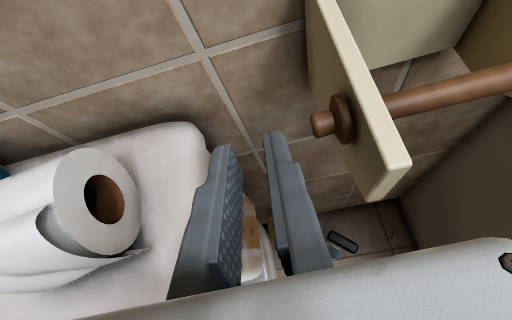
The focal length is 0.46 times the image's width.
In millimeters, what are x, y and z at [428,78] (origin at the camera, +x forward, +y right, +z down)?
(293, 207, -98)

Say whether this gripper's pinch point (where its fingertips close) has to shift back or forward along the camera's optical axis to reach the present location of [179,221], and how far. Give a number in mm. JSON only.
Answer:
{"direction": "forward", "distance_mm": 72}

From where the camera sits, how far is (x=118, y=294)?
20.4cm

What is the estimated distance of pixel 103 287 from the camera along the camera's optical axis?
20.9 cm

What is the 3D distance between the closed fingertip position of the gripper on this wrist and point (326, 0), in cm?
9.6

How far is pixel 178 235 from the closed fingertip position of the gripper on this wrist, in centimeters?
12.0

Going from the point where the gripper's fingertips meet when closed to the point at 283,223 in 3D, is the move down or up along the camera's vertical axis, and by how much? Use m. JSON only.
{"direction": "down", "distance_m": 0.030}

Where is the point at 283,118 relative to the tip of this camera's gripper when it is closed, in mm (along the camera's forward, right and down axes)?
(177, 39, -44)

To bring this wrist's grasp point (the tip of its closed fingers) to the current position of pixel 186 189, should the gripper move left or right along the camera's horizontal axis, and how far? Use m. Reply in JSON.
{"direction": "left", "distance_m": 0.063}

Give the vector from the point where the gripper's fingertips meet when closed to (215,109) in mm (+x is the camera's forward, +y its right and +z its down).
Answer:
(140, -45, -48)

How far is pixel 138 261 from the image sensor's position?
0.693ft

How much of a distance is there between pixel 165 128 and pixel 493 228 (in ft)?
1.929

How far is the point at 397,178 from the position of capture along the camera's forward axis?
0.112 meters

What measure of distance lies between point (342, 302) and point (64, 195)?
183 mm

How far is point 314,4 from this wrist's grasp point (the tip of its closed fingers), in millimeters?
97

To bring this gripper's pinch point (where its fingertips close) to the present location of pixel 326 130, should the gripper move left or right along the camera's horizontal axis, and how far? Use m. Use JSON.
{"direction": "right", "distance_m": 0.042}

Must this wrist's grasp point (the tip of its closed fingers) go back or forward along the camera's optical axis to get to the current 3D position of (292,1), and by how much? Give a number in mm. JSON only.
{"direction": "forward", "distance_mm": 40}

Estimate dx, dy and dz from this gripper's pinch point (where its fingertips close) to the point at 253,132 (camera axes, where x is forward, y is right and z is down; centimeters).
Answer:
(19.7, -0.1, -2.8)

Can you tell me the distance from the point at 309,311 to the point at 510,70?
162 mm

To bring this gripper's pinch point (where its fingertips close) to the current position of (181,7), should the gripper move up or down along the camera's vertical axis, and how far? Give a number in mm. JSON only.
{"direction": "up", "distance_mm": 101}
